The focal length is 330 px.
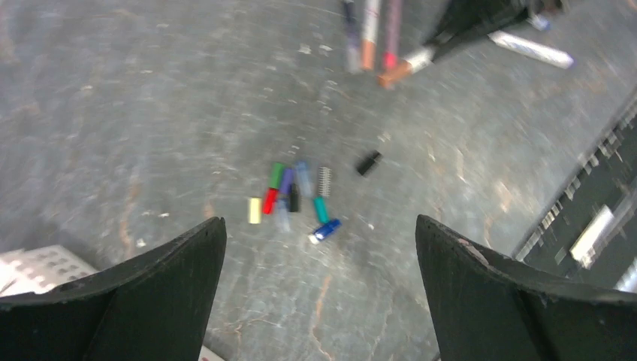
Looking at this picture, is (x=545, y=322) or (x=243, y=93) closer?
(x=545, y=322)

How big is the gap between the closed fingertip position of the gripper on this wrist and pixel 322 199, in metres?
0.24

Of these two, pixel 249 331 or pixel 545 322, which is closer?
pixel 545 322

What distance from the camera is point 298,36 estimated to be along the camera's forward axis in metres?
0.39

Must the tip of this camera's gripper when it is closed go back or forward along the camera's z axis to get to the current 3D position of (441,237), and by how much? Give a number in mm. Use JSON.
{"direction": "back", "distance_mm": 35}

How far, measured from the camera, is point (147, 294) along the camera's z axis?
0.269 feet

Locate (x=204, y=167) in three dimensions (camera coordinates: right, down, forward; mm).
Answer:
(-147, -17, 400)

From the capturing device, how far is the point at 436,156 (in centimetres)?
39.0

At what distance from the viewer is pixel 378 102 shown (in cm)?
39.0

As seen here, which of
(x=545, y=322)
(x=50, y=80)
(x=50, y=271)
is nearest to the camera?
(x=545, y=322)

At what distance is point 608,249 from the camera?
0.38m

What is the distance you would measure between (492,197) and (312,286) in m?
0.24

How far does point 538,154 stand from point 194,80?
42.7 centimetres

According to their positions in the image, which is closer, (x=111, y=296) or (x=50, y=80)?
(x=111, y=296)

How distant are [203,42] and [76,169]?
0.745 ft

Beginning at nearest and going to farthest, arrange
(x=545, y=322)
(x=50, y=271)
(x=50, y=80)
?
(x=545, y=322) < (x=50, y=271) < (x=50, y=80)

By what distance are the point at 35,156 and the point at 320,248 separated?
0.38 metres

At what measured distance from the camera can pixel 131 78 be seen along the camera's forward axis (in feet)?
1.31

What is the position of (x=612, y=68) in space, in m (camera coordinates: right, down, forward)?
(0.341, -0.134, 0.380)

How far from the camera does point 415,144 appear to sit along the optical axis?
1.281 ft

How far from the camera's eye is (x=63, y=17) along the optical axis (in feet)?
1.31

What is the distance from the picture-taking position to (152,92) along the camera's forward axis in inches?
15.72

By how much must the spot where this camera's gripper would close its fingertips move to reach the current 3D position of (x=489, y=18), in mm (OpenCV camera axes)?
(119, -134, 78)

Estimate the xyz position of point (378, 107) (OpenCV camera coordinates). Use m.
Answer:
(0.066, -0.089, 0.390)

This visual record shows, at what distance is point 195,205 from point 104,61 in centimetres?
21.3

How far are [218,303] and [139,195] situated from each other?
0.552ft

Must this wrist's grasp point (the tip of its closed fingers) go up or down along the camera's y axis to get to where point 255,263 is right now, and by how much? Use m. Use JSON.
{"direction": "down", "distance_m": 0.083}
